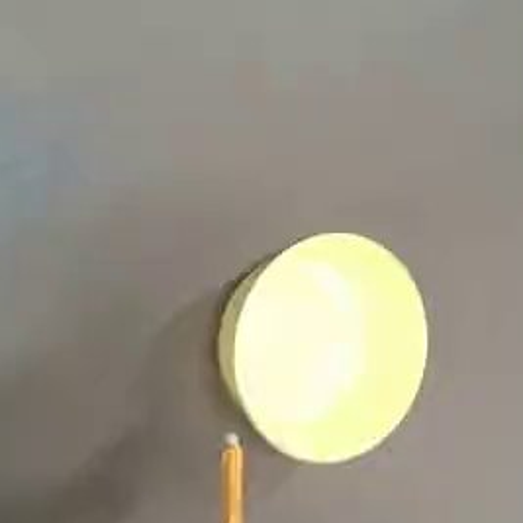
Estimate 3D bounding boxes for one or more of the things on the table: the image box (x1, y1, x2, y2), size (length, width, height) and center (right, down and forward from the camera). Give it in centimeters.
1. yellow cup: [217, 233, 427, 462], [12.0, 11.4, 4.5], [2.8, 4.8, 40.9] cm

